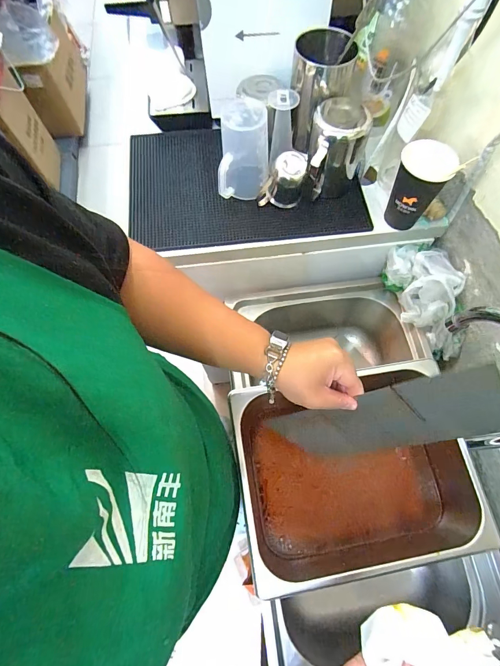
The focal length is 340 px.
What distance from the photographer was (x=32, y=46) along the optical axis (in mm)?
1733

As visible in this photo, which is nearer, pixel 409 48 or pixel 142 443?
pixel 142 443

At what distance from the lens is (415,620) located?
262 mm

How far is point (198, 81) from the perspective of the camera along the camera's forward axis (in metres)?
0.762

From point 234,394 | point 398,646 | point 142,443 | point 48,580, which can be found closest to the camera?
point 48,580

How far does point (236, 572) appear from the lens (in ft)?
3.350

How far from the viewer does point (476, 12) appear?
0.451m

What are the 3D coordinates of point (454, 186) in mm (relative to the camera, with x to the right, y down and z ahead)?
(378, -269, 619)

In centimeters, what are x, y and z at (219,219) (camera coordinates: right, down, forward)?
(-7.3, -27.7, 84.7)

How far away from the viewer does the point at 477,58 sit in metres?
0.538

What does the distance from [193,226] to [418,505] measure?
76.2cm

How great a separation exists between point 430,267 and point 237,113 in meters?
0.432

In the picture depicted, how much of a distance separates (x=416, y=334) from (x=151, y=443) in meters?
0.627

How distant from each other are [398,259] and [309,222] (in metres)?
0.230

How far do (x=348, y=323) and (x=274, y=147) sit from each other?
407mm

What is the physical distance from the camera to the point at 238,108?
587 mm

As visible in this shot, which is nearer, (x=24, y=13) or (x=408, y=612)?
(x=408, y=612)

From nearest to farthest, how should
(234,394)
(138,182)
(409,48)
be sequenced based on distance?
1. (234,394)
2. (409,48)
3. (138,182)

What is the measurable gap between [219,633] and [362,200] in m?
1.157

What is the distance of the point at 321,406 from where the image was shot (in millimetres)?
362

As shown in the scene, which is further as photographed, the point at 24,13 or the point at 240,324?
the point at 24,13

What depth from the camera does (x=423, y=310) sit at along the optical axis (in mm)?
632

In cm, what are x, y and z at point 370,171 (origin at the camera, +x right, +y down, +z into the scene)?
(26.1, -34.5, 72.9)
